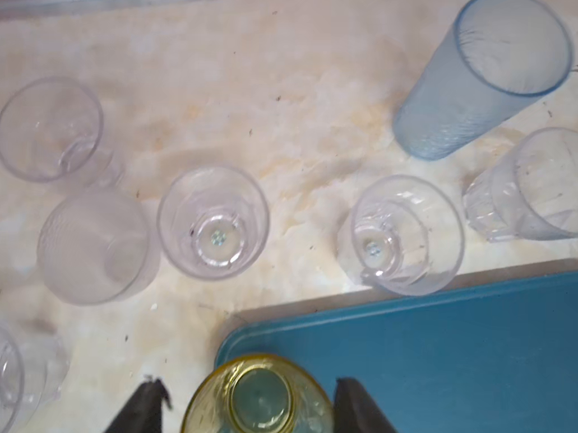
the tray at [512, 376] approach depth from the jaw tips	0.163 metres.
left/right shift for the tray at [512, 376]	Right by 0.233 metres.
